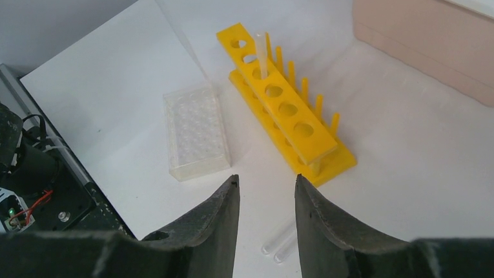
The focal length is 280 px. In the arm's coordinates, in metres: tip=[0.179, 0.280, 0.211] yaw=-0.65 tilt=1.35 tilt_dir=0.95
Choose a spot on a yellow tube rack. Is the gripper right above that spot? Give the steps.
Yellow tube rack: at (318, 156)
Spot straight below the gripper: (289, 238)
Offset right in the image ≈ 0.037 m
Offset up in the image ≈ 0.067 m
Image right, in the arm's axes = (cos(yaw), sin(yaw)) = (cos(-0.65), sin(-0.65)) = (0.796, -0.605)
Image up, in the arm's axes = (-sin(yaw), cos(yaw)) = (0.605, 0.796)
Move = offset right × image right + offset up × image up = 0.037 × (0.796, -0.605) + 0.067 × (0.605, 0.796) = (0.070, 0.031) m
Target = tip + move = (0.179, 0.280) + (0.070, 0.031) = (0.249, 0.311) m
Length of the move = √(0.070² + 0.031²) = 0.077 m
Lined up (within 0.02 m)? 0.077 ≥ 0.02, so no
